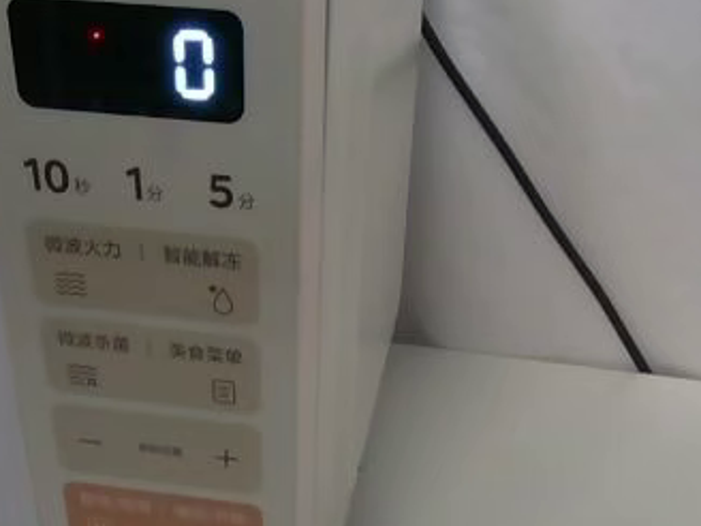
Give me a length estimate for the display. Report lengths in inches. 2.0
Let's figure out how wide the display is. Report lengths in inches. 0.9
length the button near [129, 445] please
Report lengths in inches. 2.3
Is it the display or the button near [129, 445] that's farther from the camera? button
